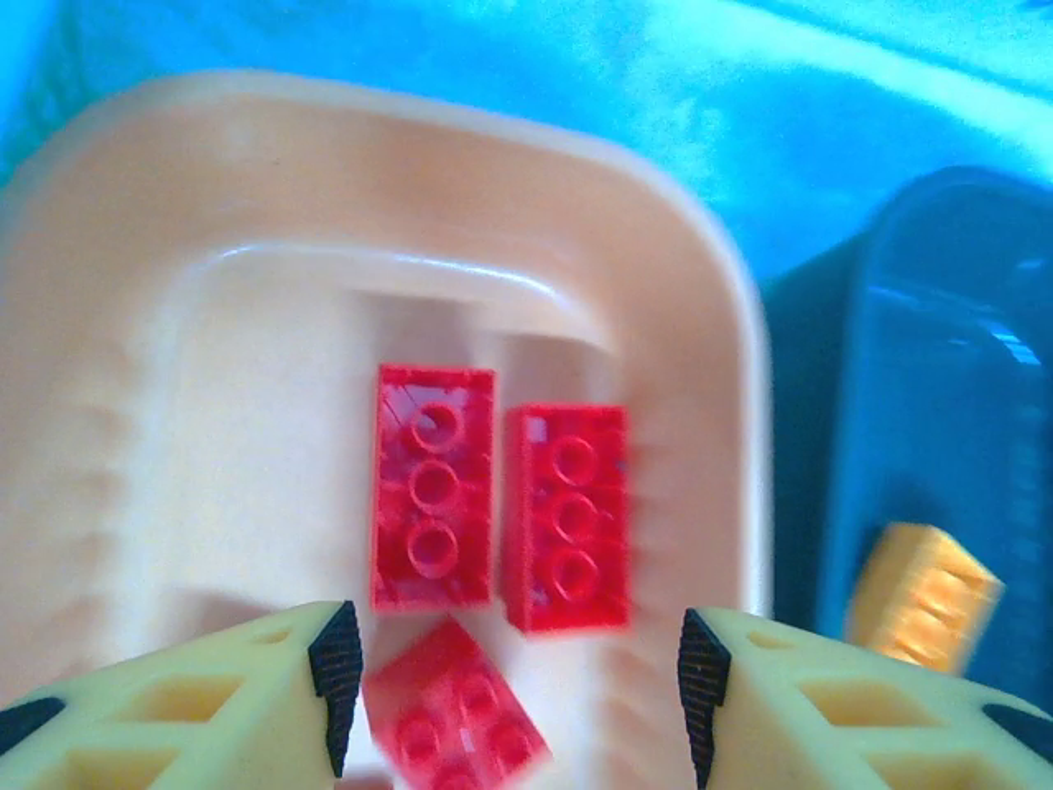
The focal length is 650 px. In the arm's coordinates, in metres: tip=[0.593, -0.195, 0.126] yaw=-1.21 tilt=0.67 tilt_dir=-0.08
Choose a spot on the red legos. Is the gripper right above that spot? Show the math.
Red legos: pixel (433, 484)
Where the gripper would land: (424, 573)
Error right in the picture ~ 0.002 m
Error up in the picture ~ 0.023 m
Picture right, in the arm's axes = (cos(yaw), sin(yaw)) = (cos(-1.21), sin(-1.21)) = (0.353, -0.936)
Picture up, in the arm's axes = (-sin(yaw), cos(yaw)) = (0.936, 0.353)
Move = error right * picture right + error up * picture up = 0.002 * (0.353, -0.936) + 0.023 * (0.936, 0.353) = (0.022, 0.006) m
Target = tip + move = (0.593, -0.195) + (0.022, 0.006) = (0.615, -0.189) m
Distance to move = sqrt(0.022**2 + 0.006**2) = 0.023 m
Lined up (within 0.02 m)? 0.023 >= 0.02, so no
